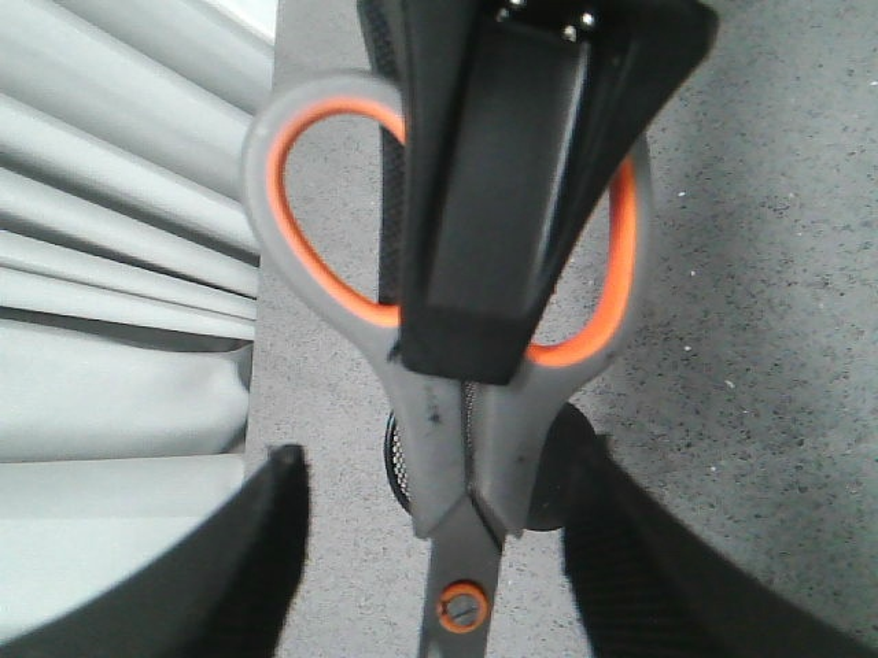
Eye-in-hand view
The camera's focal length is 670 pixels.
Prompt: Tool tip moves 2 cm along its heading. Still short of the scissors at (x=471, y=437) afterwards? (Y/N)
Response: N.

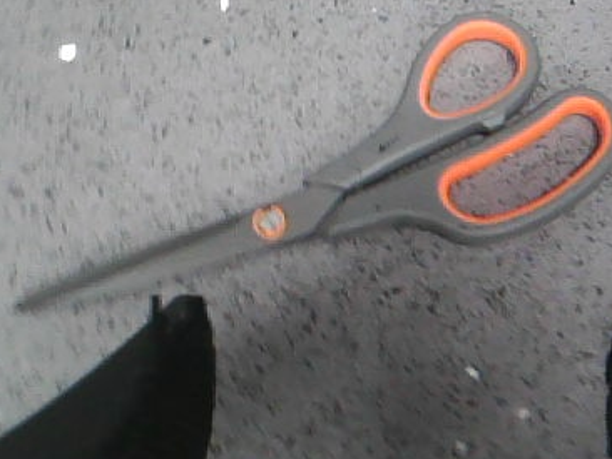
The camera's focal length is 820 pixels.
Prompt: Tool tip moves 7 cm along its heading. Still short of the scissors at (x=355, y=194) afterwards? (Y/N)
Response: Y.

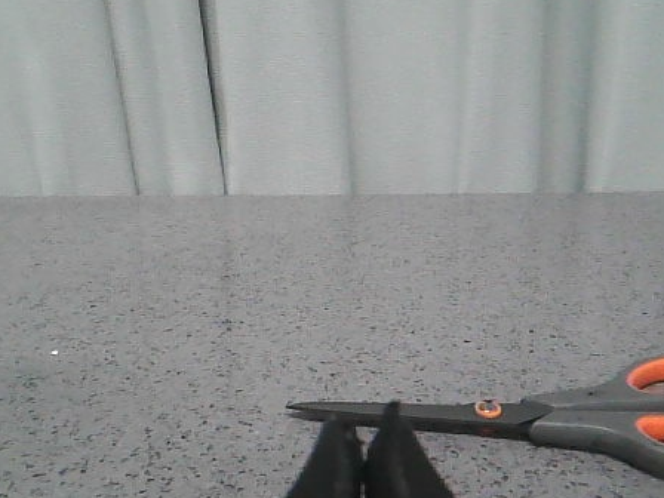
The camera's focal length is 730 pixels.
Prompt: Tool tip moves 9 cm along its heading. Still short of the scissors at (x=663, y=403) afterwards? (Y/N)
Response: Y.

